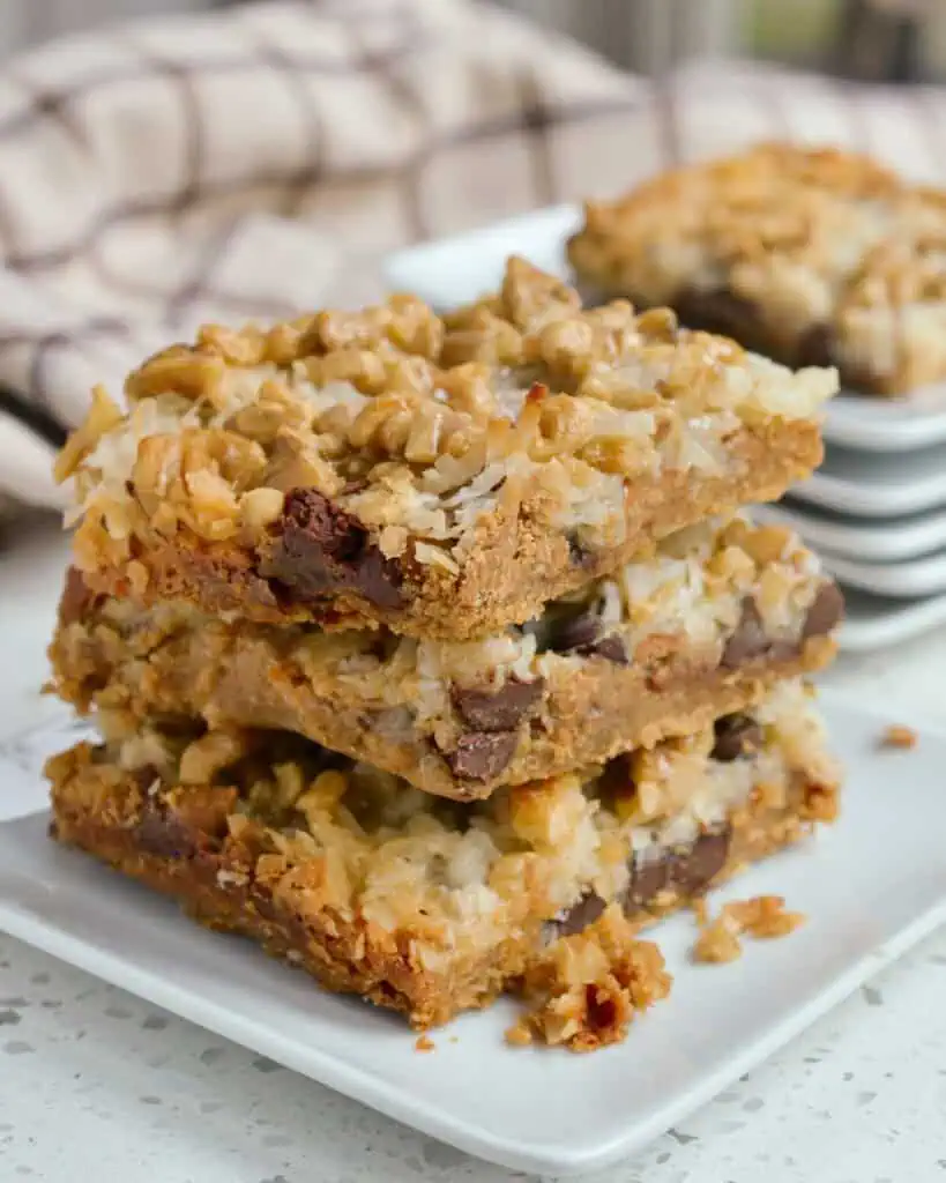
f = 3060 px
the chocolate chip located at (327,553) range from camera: 0.29 m
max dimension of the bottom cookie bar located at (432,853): 0.08 m
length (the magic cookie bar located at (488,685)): 0.08 m
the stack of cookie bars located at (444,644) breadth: 0.08 m
